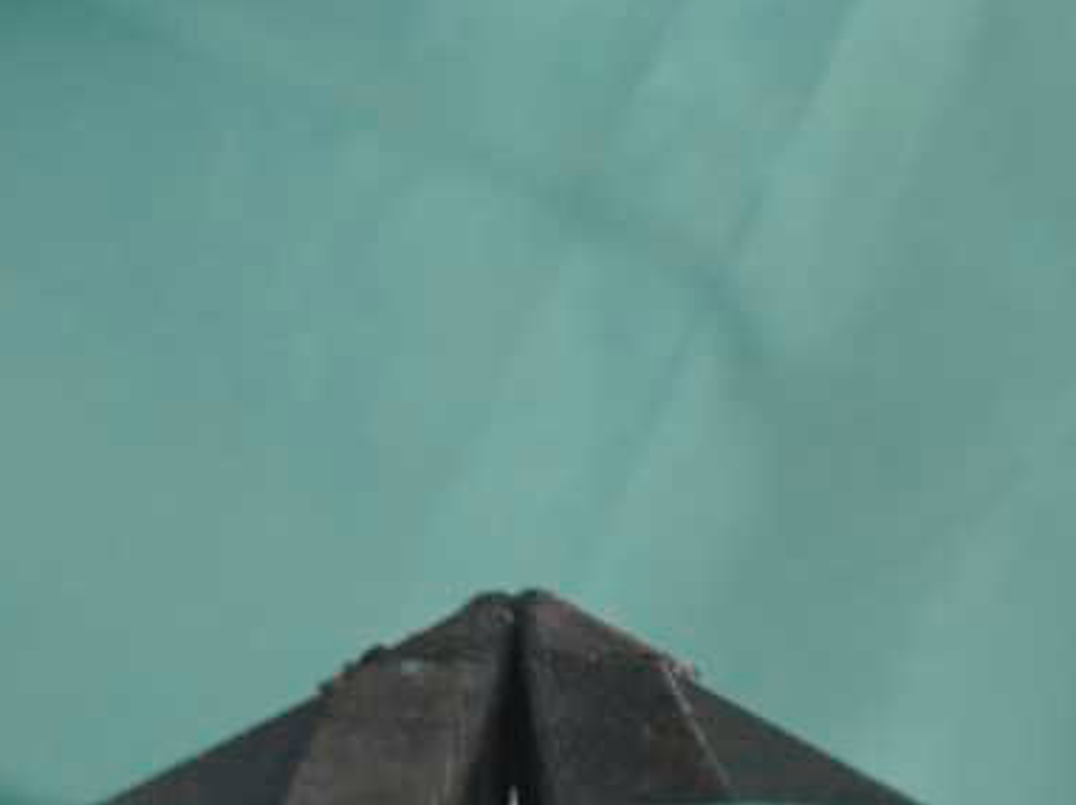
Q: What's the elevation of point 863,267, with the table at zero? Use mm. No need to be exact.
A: 0 mm
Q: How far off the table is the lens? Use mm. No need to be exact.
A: 426 mm
